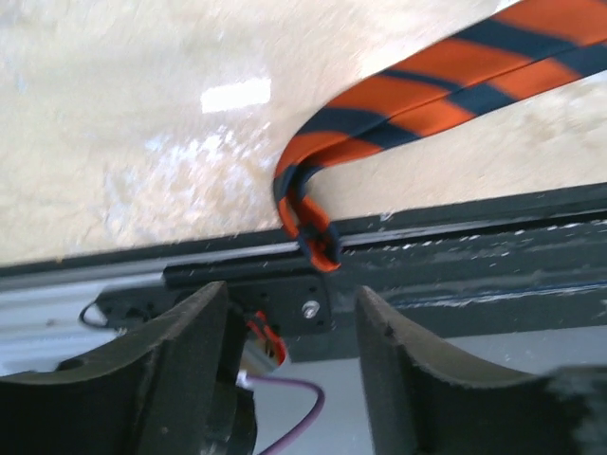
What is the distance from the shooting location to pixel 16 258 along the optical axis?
1.001 ft

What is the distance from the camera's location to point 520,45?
0.184m

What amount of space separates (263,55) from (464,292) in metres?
0.234

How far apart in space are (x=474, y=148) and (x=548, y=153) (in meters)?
0.048

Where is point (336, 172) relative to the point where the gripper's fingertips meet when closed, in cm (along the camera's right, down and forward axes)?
(2.6, -6.3, 10.0)

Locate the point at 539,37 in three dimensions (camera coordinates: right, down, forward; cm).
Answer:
(11.5, -9.6, 18.2)

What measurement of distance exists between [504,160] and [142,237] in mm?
266

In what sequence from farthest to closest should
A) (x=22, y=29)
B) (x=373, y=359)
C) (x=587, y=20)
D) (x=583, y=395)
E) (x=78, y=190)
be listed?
(x=78, y=190) → (x=22, y=29) → (x=587, y=20) → (x=373, y=359) → (x=583, y=395)

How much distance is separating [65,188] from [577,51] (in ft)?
1.073

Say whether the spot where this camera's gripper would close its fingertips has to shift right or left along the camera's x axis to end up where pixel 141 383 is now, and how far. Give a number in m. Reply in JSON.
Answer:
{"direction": "left", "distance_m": 0.025}

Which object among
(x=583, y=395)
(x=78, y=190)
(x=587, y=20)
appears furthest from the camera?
(x=78, y=190)

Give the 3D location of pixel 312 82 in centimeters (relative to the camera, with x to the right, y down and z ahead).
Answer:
(0.2, -8.6, 21.5)

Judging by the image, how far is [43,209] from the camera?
27.5 centimetres

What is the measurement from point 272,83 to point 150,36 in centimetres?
7.1

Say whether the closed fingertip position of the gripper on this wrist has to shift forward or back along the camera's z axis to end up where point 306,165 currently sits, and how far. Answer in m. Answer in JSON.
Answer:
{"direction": "forward", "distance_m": 0.069}

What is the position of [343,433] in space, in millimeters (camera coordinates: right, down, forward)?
(39, 230, 416)

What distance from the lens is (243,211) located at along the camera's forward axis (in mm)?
270

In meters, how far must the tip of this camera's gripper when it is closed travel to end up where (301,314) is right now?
0.176

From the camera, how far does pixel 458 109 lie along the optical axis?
209 mm

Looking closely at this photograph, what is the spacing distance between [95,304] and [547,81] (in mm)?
367

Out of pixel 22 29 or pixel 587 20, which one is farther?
pixel 22 29

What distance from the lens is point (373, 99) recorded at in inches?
7.98

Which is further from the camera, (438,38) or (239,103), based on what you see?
(239,103)

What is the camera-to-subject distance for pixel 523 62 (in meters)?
0.182

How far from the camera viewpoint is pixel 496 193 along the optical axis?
0.832 feet

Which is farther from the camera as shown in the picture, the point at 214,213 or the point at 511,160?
the point at 214,213

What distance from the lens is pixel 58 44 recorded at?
0.207 m
